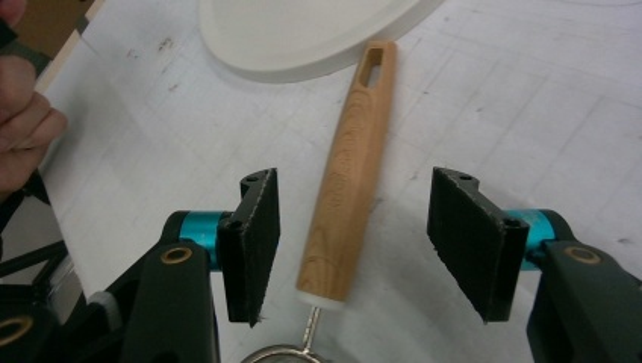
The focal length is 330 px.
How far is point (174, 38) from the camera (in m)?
0.273
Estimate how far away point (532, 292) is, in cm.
10.6
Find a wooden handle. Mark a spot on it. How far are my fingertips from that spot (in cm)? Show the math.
Where the fingertips would meet: pixel (346, 200), depth: about 11.2 cm
Wooden handle: pixel (349, 185), depth: about 13.9 cm
Forward = object depth - fingertip depth = 13.9 - 11.2 = 2.7 cm
Right of the fingertips: about 0.3 cm
Down from the fingertips: about -0.5 cm
Total distance = sqrt(forward^2 + right^2 + down^2) = sqrt(2.7^2 + 0.3^2 + (-0.5)^2) = 2.8 cm
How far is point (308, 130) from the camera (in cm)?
17.3
